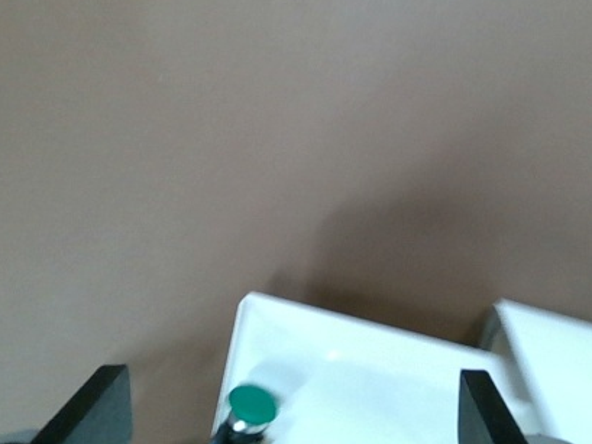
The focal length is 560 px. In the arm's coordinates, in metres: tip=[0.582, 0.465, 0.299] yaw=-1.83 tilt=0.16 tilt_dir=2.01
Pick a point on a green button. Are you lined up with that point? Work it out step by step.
Green button: pixel (254, 405)
Where the gripper would land: (364, 173)
Gap right in the image ≈ -0.071 m
Gap up in the image ≈ -0.148 m
Image right, in the arm's axes = (cos(yaw), sin(yaw)) = (cos(-1.83), sin(-1.83)) = (-0.256, -0.967)
Image up, in the arm's axes = (-sin(yaw), cos(yaw)) = (0.967, -0.256)
Move = gap right × image right + gap up × image up = -0.071 × (-0.256, -0.967) + (-0.148) × (0.967, -0.256) = (-0.125, 0.107) m
New position = tip + move = (0.582, 0.465) + (-0.125, 0.107) = (0.457, 0.572) m
Distance to move = √((-0.125)² + 0.107²) = 0.165 m
Lined up (within 0.02 m)? 0.165 ≥ 0.02, so no
